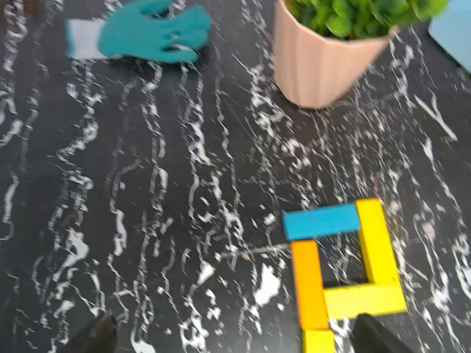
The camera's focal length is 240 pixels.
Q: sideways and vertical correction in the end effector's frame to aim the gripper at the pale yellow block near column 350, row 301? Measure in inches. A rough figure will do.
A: Right: 5 inches / down: 5 inches
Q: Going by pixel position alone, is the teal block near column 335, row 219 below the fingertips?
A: No
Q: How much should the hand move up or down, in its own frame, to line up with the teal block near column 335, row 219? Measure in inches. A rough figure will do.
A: Down: 3 inches
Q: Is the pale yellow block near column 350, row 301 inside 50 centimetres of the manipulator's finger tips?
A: Yes
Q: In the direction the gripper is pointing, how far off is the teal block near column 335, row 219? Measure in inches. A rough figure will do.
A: Approx. 7 inches
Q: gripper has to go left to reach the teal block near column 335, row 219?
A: No
